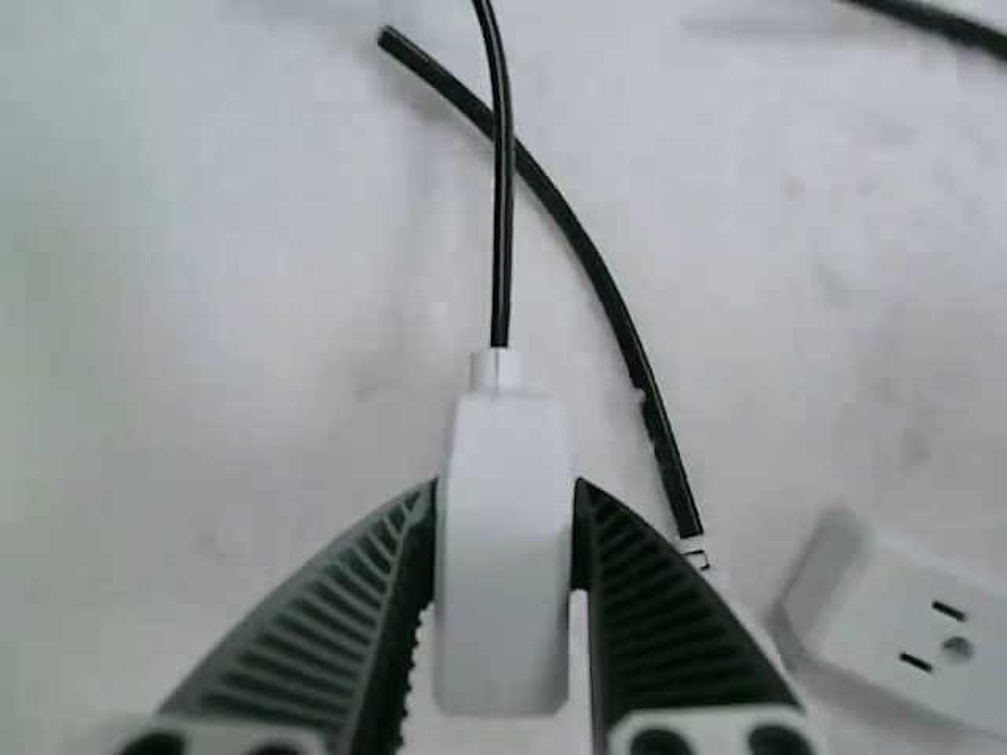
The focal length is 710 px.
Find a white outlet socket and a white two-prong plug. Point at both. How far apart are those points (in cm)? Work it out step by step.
White outlet socket: at (907, 628), depth ≈ 13.5 cm
White two-prong plug: at (505, 552), depth ≈ 11.0 cm
Gap across the image ≈ 7.9 cm
Depth gap = 13.5 - 11.0 = 2.5 cm
Total distance = √(gap across the image² + depth gap²) = √(7.9² + 2.5²) = 8.3 cm
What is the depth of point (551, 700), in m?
0.105
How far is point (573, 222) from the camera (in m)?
0.133
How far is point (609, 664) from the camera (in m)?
0.083
